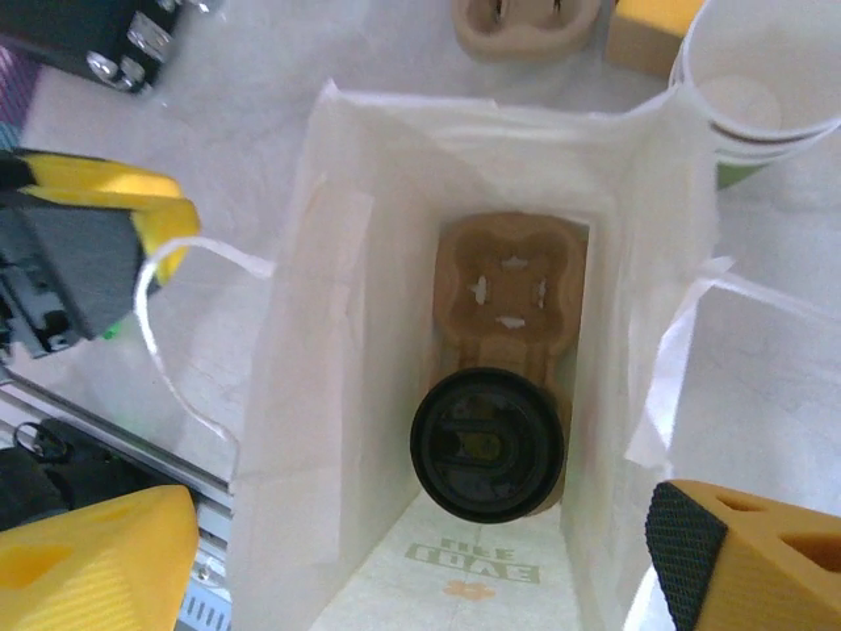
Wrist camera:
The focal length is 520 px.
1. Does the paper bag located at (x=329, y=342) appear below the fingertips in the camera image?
No.
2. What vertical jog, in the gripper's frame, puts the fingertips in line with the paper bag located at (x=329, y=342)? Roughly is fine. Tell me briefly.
It's 3 cm down.
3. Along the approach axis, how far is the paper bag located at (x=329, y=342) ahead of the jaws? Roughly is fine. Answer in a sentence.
Projected onto the approach axis, the distance from the fingertips to the paper bag located at (x=329, y=342) comes to 12 cm.
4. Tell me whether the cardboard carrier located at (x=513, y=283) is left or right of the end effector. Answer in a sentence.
For alignment with the cardboard carrier located at (x=513, y=283), the direction of travel is right.
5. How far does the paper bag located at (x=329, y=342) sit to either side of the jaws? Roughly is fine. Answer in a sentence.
The left/right displacement of the paper bag located at (x=329, y=342) relative to the tool tip is 4 cm to the left.
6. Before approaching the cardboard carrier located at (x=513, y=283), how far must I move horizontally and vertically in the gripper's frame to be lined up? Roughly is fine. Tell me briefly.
Move 7 cm to the right and 8 cm down.
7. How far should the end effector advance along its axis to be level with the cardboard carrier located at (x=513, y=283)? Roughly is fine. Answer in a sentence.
The fingertips would come level with the cardboard carrier located at (x=513, y=283) after a forward move of 30 cm.
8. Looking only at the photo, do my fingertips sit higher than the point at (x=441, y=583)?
Yes.
